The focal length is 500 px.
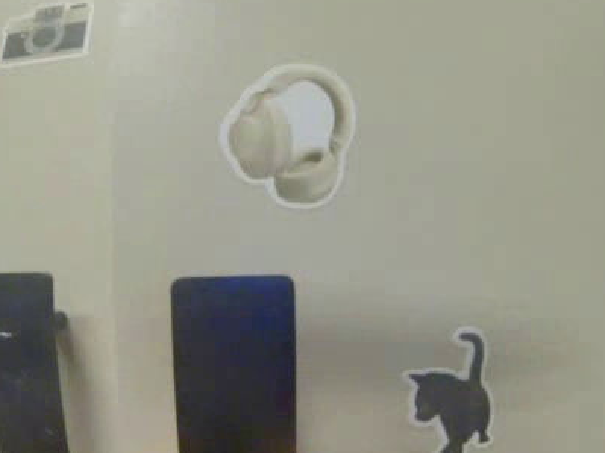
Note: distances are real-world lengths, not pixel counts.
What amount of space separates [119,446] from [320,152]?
0.442 ft

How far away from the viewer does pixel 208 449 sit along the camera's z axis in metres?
0.110

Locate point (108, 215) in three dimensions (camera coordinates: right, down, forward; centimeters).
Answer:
(-6.5, -0.5, 15.4)

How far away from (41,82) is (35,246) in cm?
7.2

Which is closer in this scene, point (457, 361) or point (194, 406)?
point (194, 406)

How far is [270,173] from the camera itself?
0.513 feet

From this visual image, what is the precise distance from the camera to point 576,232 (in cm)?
16.0

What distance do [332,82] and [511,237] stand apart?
8.6cm

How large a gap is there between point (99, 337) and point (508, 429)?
0.499 ft

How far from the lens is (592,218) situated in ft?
0.528

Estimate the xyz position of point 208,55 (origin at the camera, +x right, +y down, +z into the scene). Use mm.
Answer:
(-31, -69, 160)

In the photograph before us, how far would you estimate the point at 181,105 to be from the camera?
0.518 ft

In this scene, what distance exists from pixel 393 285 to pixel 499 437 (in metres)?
0.078

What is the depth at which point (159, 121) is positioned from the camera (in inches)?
6.18

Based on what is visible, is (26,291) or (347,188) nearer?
(26,291)

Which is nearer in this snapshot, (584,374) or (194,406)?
(194,406)

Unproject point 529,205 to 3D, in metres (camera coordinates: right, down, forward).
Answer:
(0.081, -0.010, 0.160)

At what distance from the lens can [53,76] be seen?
0.160 metres

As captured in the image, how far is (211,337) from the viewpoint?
11.5cm

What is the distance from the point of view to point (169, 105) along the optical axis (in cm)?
15.8

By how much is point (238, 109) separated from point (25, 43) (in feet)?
0.327
